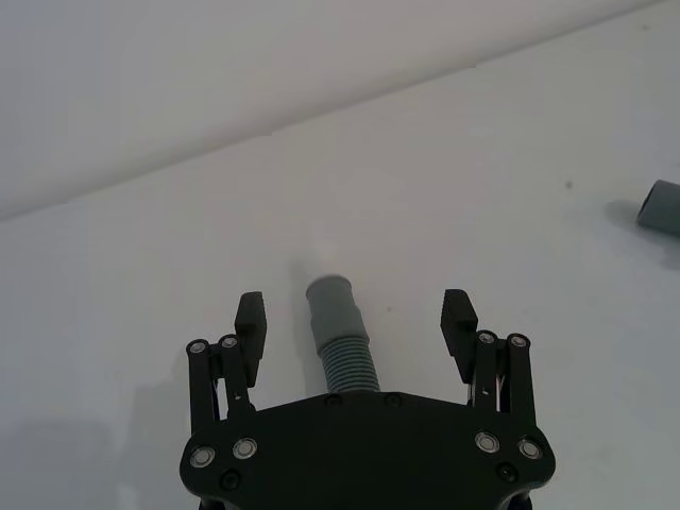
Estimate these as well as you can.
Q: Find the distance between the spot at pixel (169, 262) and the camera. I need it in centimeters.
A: The spot at pixel (169, 262) sits about 29.3 cm away.
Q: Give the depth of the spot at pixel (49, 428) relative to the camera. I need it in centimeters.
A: That's 22.4 cm.
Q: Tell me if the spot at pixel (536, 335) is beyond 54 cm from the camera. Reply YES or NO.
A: NO.
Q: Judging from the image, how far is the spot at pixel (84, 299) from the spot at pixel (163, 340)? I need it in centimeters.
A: About 6.9 cm.
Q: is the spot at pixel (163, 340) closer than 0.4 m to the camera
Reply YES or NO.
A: YES.
